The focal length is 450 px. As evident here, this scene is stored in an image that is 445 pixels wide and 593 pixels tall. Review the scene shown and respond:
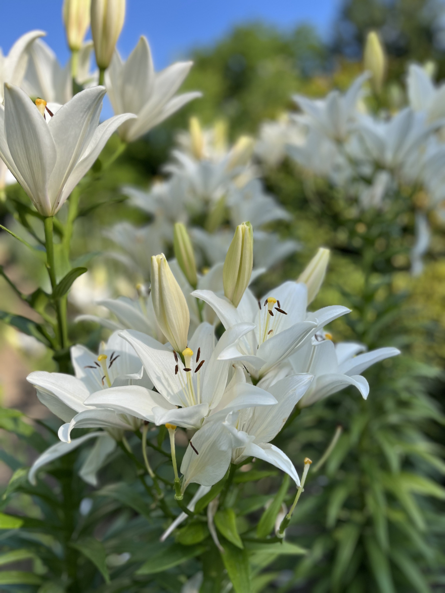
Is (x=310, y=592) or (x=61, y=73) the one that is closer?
(x=61, y=73)

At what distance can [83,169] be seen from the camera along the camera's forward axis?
0.54 m

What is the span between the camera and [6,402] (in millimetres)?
2855

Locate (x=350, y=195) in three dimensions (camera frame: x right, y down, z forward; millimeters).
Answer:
(398, -315, 1401)

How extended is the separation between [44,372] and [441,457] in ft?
6.61

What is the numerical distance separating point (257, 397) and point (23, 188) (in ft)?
1.16

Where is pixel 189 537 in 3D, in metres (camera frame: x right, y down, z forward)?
(-0.04, 0.30, 0.57)

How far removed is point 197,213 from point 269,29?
18.0 meters

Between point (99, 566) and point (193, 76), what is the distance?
10.5 m

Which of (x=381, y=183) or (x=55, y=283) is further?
(x=381, y=183)

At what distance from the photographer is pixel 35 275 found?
4.33 metres

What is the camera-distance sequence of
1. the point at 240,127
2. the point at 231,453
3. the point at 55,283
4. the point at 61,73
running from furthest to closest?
the point at 240,127, the point at 61,73, the point at 55,283, the point at 231,453

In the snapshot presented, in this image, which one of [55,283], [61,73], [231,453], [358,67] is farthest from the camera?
[358,67]

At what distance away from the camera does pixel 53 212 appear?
1.76 ft

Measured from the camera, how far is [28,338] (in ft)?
8.66

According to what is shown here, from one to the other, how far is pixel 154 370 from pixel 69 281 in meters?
0.18

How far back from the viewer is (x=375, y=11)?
17.1 meters

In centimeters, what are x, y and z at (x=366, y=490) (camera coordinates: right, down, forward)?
(42, 57, 131)

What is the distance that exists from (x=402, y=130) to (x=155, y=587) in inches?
44.2

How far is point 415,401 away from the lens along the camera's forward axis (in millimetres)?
1216

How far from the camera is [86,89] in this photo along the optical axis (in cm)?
46

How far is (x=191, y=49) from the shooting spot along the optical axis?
15570mm

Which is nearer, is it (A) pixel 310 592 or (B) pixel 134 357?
(B) pixel 134 357
